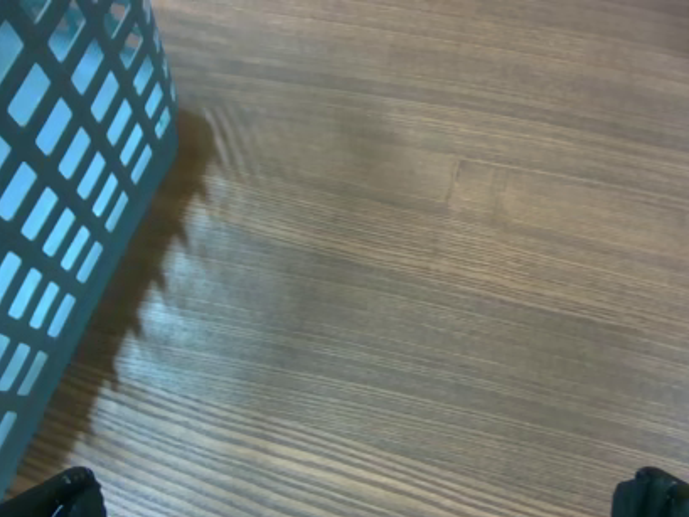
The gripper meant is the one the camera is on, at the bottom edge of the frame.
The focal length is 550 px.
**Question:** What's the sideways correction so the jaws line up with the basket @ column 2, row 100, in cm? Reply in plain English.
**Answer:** 14.8 cm to the left.

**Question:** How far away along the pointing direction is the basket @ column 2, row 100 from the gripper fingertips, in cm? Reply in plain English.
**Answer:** It's 16.2 cm.

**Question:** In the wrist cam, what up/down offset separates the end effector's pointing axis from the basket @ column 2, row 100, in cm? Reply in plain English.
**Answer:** Nudge it 5.0 cm up.

